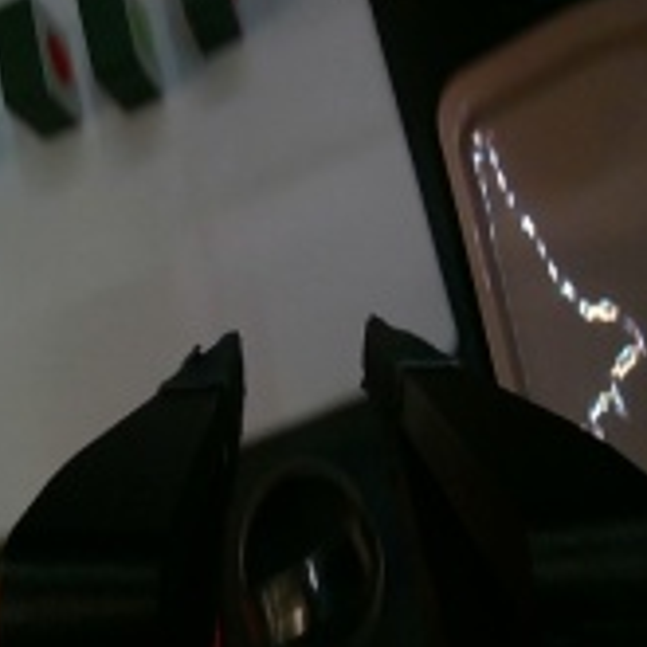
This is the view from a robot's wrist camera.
[request] Check whether the distance from the camera to the surface at (578, 570) exceeds 3 cm. (yes/no)
[reply] Yes
[request] Along the viewing direction, how far away is the surface at (33, 433) in centimetres?
[reply] 27.6 cm
[request] I'm trying to tell which is farther from the camera, the surface at (60, 150) or the surface at (625, 484).
[reply] The surface at (60, 150)
[request] Farther one, the surface at (60, 574) or the surface at (217, 248)?
[reply] The surface at (217, 248)
[request] What distance is the surface at (190, 319) from the camera at in centimetres?
[reply] 27.5 cm
